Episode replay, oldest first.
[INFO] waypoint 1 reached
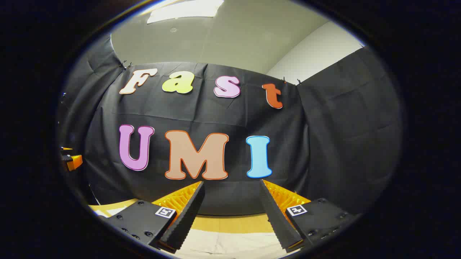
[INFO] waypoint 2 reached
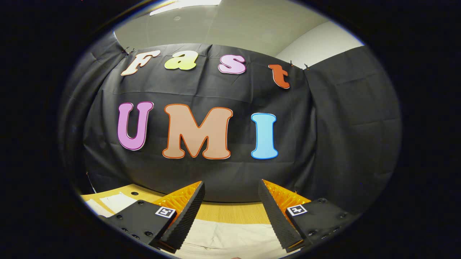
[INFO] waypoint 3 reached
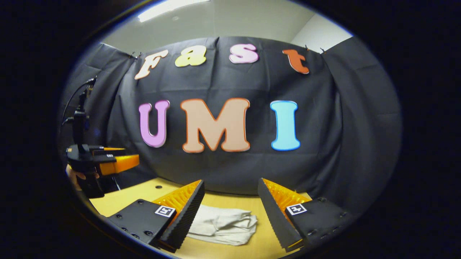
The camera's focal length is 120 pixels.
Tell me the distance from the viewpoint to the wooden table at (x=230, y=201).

Close to 584 mm.

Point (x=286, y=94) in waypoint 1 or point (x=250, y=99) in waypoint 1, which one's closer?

Point (x=250, y=99) in waypoint 1, by the look of it.

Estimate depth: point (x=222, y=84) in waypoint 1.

848 mm from the camera.

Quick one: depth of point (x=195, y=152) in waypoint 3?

Point (x=195, y=152) in waypoint 3 sits about 643 mm away.

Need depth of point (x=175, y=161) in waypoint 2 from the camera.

The depth is 560 mm.

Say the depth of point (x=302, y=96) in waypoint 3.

About 571 mm from the camera.

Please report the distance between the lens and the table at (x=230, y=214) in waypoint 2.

Looks like 528 mm.

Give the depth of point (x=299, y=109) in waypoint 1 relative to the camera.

About 986 mm from the camera.

